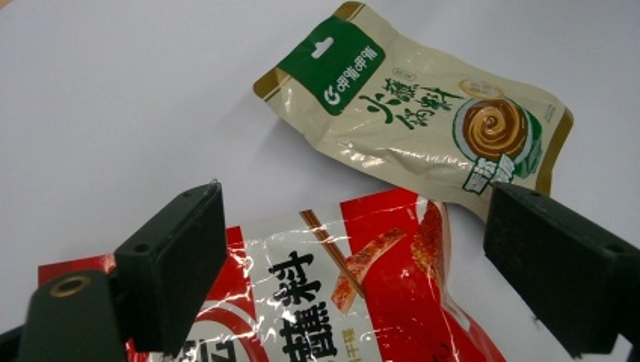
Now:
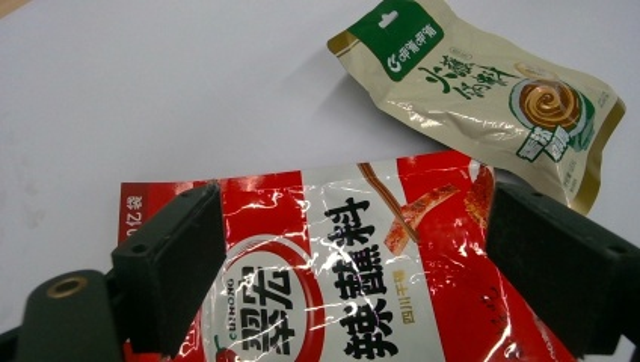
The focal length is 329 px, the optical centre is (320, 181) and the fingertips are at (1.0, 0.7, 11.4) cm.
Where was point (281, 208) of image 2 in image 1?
[222, 269]
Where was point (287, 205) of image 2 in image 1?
[228, 265]
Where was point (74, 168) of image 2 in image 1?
out of view
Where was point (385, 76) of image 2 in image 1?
[322, 112]
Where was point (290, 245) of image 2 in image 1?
[234, 310]
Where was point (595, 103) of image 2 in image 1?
[541, 119]
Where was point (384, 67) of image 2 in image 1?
[320, 102]
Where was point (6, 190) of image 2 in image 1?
out of view
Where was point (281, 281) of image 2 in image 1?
[225, 352]
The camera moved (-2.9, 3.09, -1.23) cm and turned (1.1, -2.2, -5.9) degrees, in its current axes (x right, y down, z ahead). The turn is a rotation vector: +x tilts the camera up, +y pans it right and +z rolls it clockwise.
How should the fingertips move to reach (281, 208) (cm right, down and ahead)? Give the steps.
Same point in image 1: (222, 269)
Lens distortion: small
With the camera's turn undone = (222, 269) rotated by (-1.1, 2.2, 5.9) degrees = (226, 265)
Disparity in y = 265 - 208 = 57 px
Pixels from centre = 265 - 181 = 84 px
Depth = (focal length * move down - pixels from centre * move ahead) / disparity = (329 * 3.09 - 84 * (-1.23)) / 57 = (1016.61 - (-103.32)) / 57 = 1119.93 / 57 = 19.6 cm
Right of the camera = (x - centre x) * depth / focal length = (281 - 320) * 19.6 / 329 = -2.3 cm
Down from the camera = (y - centre y) * depth / focal length = (208 - 181) * 19.6 / 329 = 1.6 cm
From the fingertips = (right, down, depth) - fingertips = (-2.3, 1.6, 19.6) - (1.0, 0.7, 11.4) = (-3.3, 0.9, 8.2) cm
Between the fingers? no
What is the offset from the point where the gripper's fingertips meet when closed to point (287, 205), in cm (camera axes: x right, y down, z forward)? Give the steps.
Same point in image 1: (228, 265)
Lens distortion: small
With the camera's turn undone = (228, 265) rotated by (-1.1, 2.2, 5.9) degrees = (233, 262)
Disparity in y = 262 - 205 = 57 px
Pixels from centre = 262 - 181 = 81 px
Depth = (focal length * move down - pixels from centre * move ahead) / disparity = (329 * 3.09 - 81 * (-1.23)) / 57 = (1016.61 - (-99.63)) / 57 = 1116.24 / 57 = 19.6 cm
Right of the camera = (x - centre x) * depth / focal length = (287 - 320) * 19.6 / 329 = -2.0 cm
Down from the camera = (y - centre y) * depth / focal length = (205 - 181) * 19.6 / 329 = 1.4 cm
From the fingertips = (right, down, depth) - fingertips = (-2.0, 1.4, 19.6) - (1.0, 0.7, 11.4) = (-3.0, 0.7, 8.2) cm
Between the fingers? no
